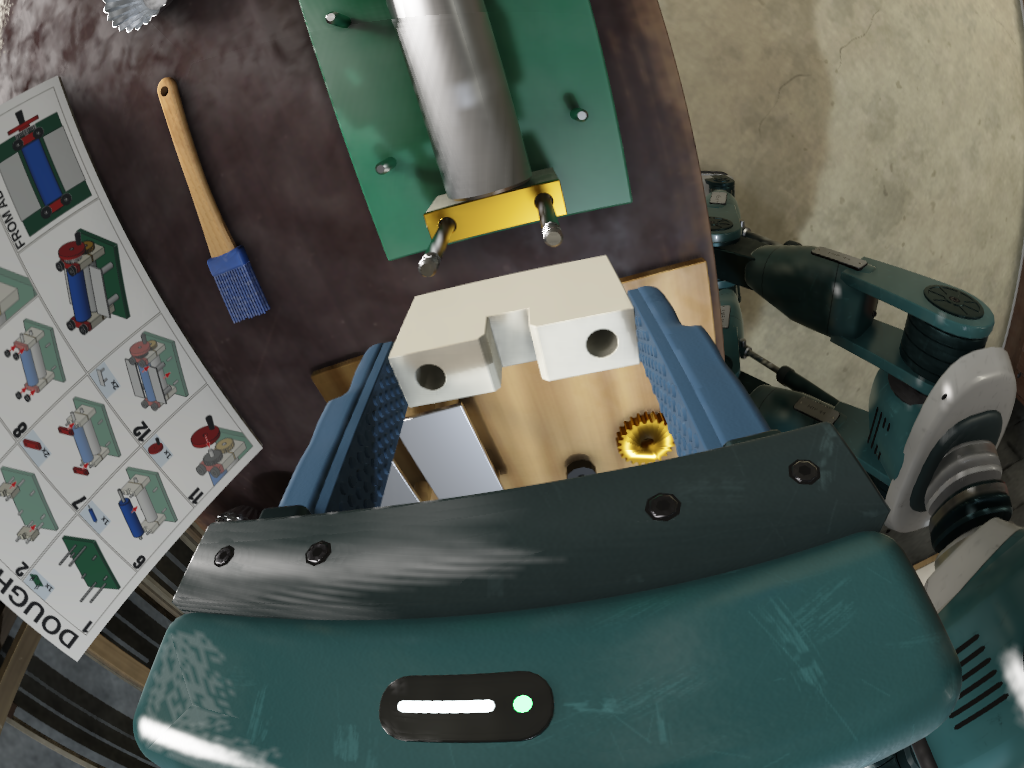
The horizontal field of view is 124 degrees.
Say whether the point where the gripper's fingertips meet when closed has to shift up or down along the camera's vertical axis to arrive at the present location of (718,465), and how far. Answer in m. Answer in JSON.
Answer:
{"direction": "down", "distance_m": 0.025}

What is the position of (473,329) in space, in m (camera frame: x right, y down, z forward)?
(-0.012, -0.017, 0.145)

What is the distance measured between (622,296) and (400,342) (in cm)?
7.2

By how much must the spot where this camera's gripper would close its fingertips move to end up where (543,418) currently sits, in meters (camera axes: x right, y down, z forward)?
(0.026, 0.043, 0.248)

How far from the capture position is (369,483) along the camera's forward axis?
0.113 m

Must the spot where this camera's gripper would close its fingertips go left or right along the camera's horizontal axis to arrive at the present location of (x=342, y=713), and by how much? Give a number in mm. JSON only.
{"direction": "left", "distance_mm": 20}

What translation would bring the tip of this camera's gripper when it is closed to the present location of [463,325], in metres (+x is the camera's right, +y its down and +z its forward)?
(-0.016, -0.005, -0.003)

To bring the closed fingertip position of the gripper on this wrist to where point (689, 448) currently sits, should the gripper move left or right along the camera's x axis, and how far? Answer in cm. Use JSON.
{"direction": "right", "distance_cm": 3.6}

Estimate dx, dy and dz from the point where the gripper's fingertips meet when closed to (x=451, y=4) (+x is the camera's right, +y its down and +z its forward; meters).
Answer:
(-0.029, -0.164, 0.019)

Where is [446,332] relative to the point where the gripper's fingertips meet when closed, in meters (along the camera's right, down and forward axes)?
(-0.021, -0.002, -0.005)

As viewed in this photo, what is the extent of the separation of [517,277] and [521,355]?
33 mm

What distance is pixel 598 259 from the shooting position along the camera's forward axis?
0.169 meters

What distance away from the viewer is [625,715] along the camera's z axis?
3.7cm

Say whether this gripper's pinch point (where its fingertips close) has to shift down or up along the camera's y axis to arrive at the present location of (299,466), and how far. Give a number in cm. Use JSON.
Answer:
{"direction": "down", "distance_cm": 3.4}

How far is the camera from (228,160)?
278 millimetres

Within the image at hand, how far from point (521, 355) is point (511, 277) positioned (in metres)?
0.034

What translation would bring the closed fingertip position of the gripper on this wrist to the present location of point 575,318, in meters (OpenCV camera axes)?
(0.018, -0.005, -0.017)

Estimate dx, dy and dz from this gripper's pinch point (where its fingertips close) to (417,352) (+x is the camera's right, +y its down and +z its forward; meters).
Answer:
(-0.029, 0.004, -0.010)

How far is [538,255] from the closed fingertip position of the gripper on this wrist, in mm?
193

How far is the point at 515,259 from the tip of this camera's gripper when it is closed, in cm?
19.3
